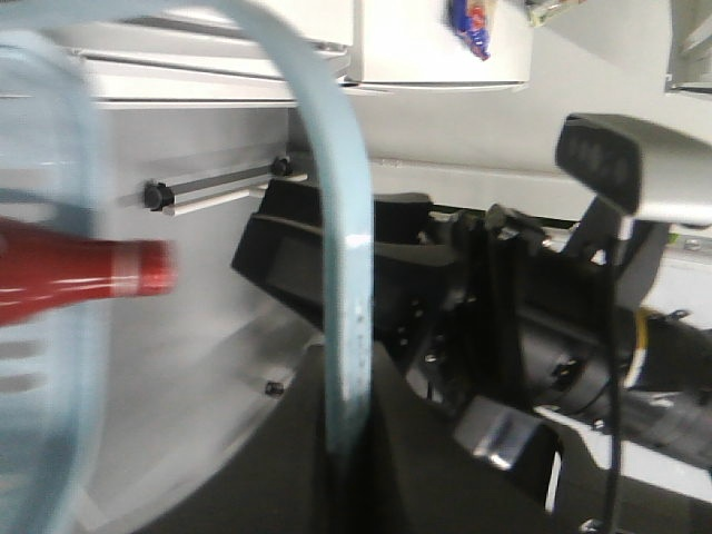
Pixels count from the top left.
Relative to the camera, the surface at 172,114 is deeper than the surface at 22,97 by 0.96 m.
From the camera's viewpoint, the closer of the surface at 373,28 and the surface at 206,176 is the surface at 373,28.
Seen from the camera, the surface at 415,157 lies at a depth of 1.49 m.
